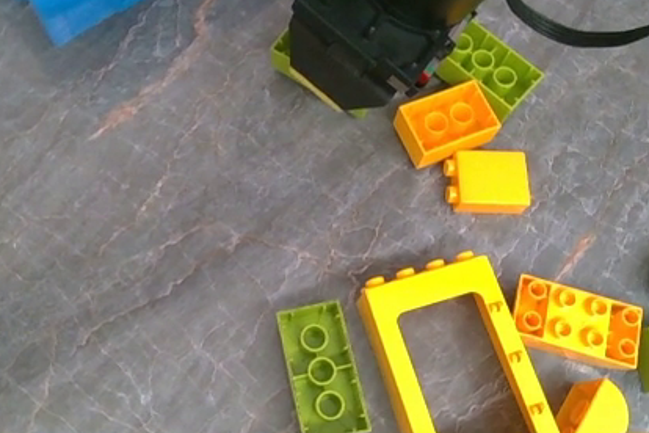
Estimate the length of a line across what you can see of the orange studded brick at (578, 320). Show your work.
Physical size ≈ 3.4 cm
Endpoints: (568, 356), (586, 293)
Apparent size = √((586 − 568)² + (356 − 293)²) = 66 px
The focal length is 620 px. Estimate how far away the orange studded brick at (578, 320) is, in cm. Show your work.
Distance = focal length × physical size / apparent size = 620 × 3.4 / 66 = 31.9 cm
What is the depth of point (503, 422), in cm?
30.9
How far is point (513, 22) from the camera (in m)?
0.388
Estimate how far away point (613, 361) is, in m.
0.302
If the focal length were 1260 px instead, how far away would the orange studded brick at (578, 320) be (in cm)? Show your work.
Distance = focal length × physical size / apparent size = 1260 × 3.4 / 66 = 64.9 cm
